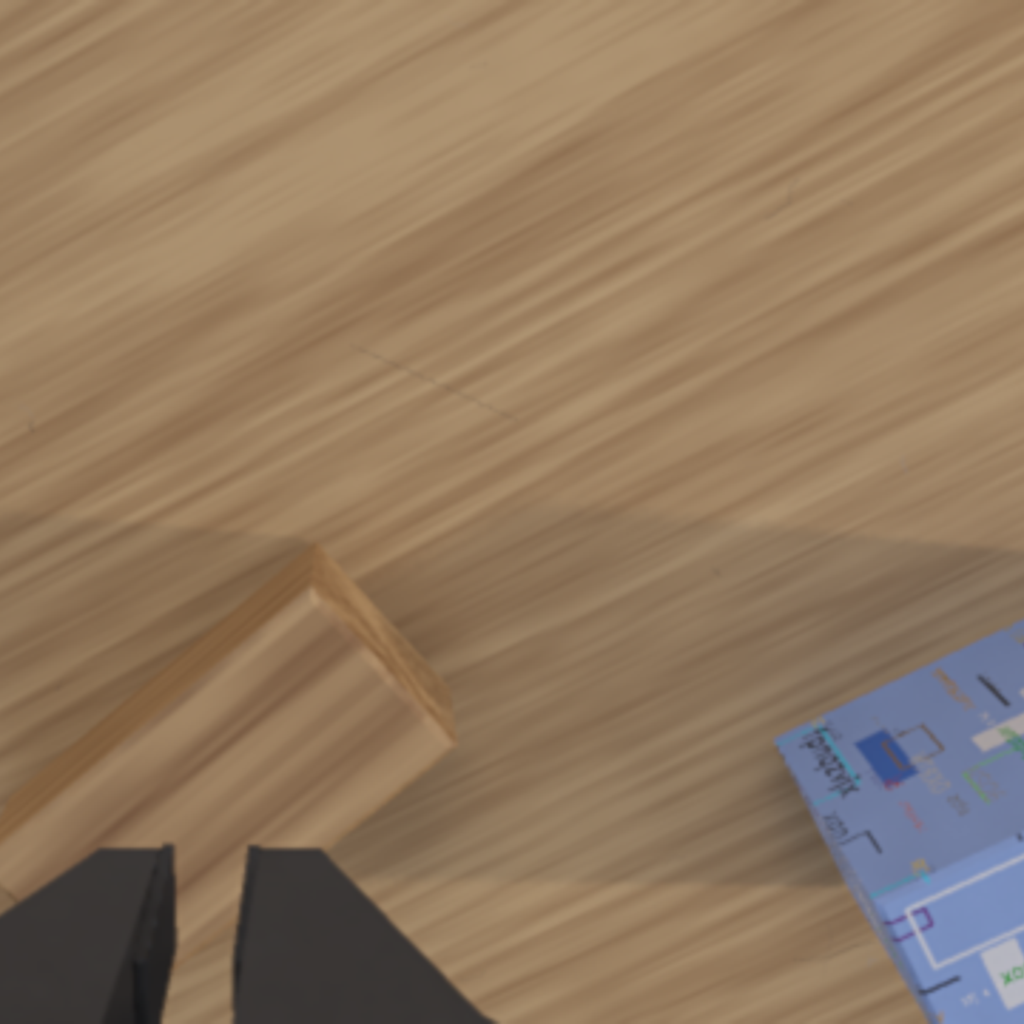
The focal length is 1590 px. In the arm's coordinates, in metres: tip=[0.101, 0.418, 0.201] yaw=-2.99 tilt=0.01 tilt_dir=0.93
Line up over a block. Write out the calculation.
Block: pixel (240, 749)
Going straight down, the gripper lands at: (299, 442)
Offset right in the image ≈ -0.007 m
Offset up in the image ≈ -0.042 m
Image right, in the arm's axes = (cos(yaw), sin(yaw)) = (cos(-2.99), sin(-2.99)) = (-0.989, -0.151)
Image up, in the arm's axes = (-sin(yaw), cos(yaw)) = (0.151, -0.989)
Move = offset right * image right + offset up * image up = -0.007 * (-0.989, -0.151) + (-0.042) * (0.151, -0.989) = (0.001, 0.043) m
Target = tip + move = (0.101, 0.418) + (0.001, 0.043) = (0.102, 0.461) m
Length of the move = sqrt(0.001^2 + 0.043^2) = 0.043 m
Lined up already (within 0.02 m)? 0.043 >= 0.02, so no
